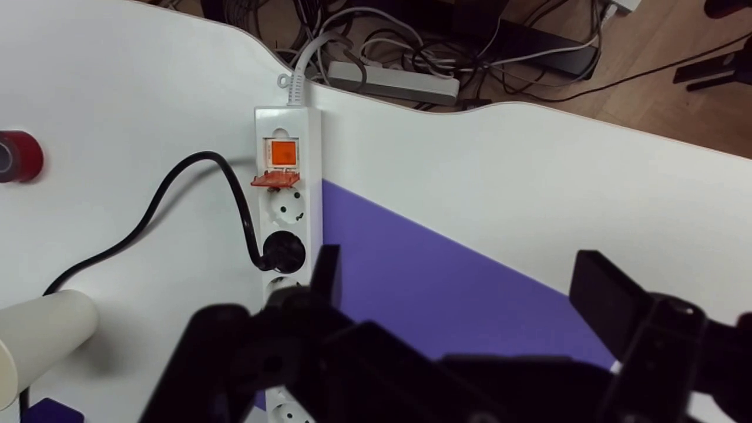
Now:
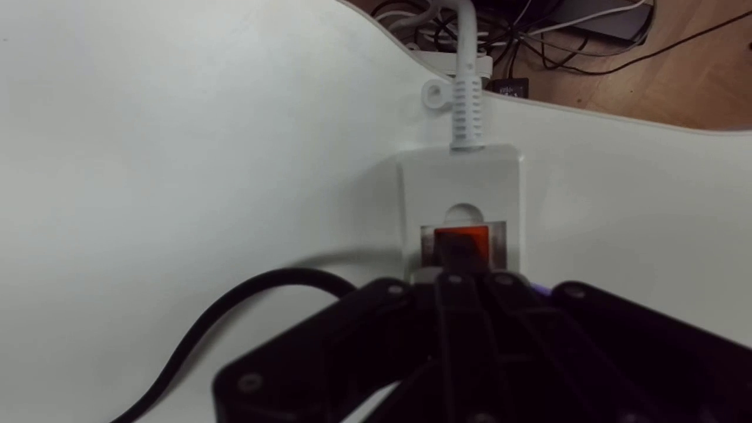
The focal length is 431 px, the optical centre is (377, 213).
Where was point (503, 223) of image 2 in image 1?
[297, 138]
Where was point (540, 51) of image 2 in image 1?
[501, 79]
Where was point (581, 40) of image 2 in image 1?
[539, 72]
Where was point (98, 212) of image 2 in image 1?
[126, 129]
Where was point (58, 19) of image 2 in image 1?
[119, 33]
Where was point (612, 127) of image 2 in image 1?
[376, 105]
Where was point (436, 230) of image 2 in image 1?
[272, 141]
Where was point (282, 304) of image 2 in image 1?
[211, 186]
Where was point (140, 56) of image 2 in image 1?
[154, 53]
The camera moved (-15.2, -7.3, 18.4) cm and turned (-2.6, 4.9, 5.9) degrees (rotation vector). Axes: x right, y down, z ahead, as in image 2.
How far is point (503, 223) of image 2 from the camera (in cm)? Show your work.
Match in image 1: (297, 138)
Lens distortion: small
Without the rotation = (297, 138) rotated by (2.6, -4.9, -5.9) degrees = (249, 127)
Shift in x = 249 − 503 = -254 px
Pixels from centre = 249 − 377 = -128 px
Depth = (focal length × move right − pixels from centre × move ahead) ÷ shift = (431 × (-15.2) − (-128) × 18.4) ÷ (-254) = (-6551.2 − (-2355.2)) ÷ (-254) = -4196 ÷ (-254) = 16.5 cm
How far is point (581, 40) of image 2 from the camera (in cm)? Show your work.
Match in image 1: (539, 72)
Lens distortion: small
Without the rotation = (539, 72) rotated by (2.6, -4.9, -5.9) degrees = (485, 40)
Shift in x = 485 − 581 = -96 px
Pixels from centre = 485 − 377 = 108 px
Depth = (focal length × move right − pixels from centre × move ahead) ÷ shift = (431 × (-15.2) − 108 × 18.4) ÷ (-96) = (-6551.2 − 1987.2) ÷ (-96) = -8538.4 ÷ (-96) = 88.9 cm
